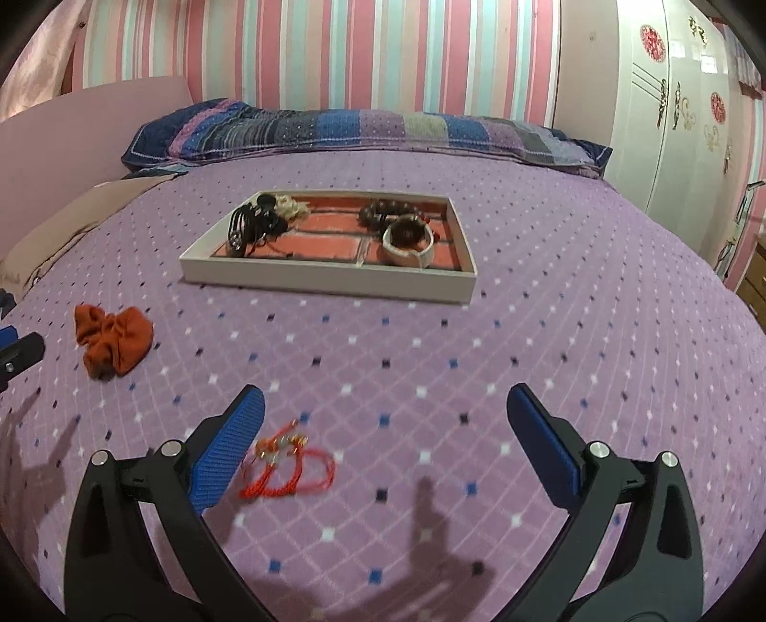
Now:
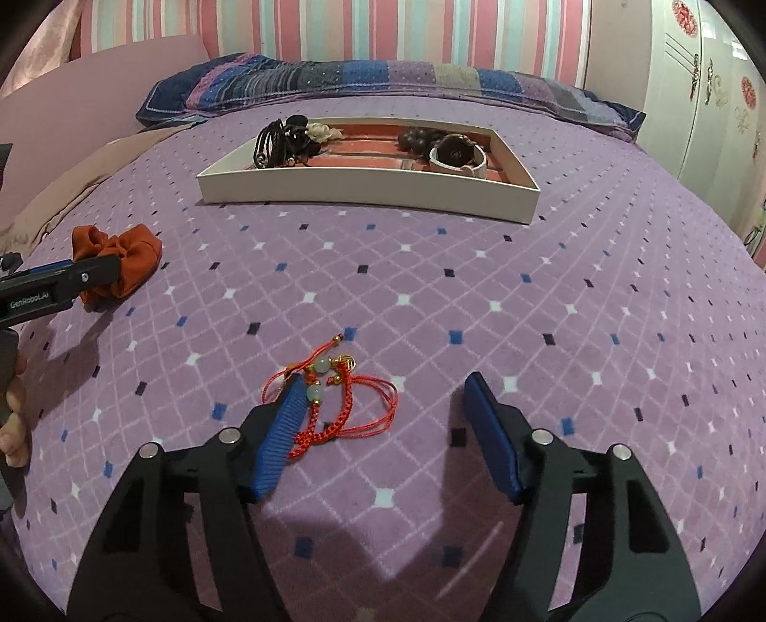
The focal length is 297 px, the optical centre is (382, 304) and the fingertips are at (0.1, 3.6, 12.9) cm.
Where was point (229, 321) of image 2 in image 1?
[214, 403]
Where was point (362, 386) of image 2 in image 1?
[312, 457]
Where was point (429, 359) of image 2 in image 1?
[363, 437]
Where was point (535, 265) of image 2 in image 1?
[464, 349]
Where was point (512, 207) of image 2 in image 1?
[451, 292]
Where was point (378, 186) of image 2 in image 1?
[333, 280]
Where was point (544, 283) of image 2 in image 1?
[469, 367]
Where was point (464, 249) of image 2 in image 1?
[402, 338]
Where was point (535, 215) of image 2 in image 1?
[473, 295]
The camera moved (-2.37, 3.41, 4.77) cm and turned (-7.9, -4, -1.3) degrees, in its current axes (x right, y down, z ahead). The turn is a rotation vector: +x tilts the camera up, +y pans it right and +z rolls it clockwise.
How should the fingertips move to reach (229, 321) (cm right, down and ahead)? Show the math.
In image 1: (214, 403)
Lens distortion: too large to triangulate
Depth by eye ≈ 15.3 cm
Right of the camera ≈ -8.7 cm
Down from the camera ≈ 1.0 cm
From the fingertips = (right, down, depth) − fingertips = (-8.7, 1.0, 15.3) − (0.1, 3.6, 12.9) = (-8.8, -2.6, 2.4) cm
Is that point where the fingertips would close? no
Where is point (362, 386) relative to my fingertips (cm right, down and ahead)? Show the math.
In image 1: (312, 457)
Lens distortion: too large to triangulate
Depth by eye ≈ 12.8 cm
Right of the camera = (x − centre x) × depth ÷ focal length = (362 − 382) × 12.8 ÷ 297 = -0.9 cm
Down from the camera = (y − centre y) × depth ÷ focal length = (386 − 304) × 12.8 ÷ 297 = 3.5 cm
From the fingertips = (right, down, depth) − fingertips = (-0.9, 3.5, 12.8) − (0.1, 3.6, 12.9) = (-1.0, -0.1, -0.1) cm
Is that point where the fingertips would close? yes
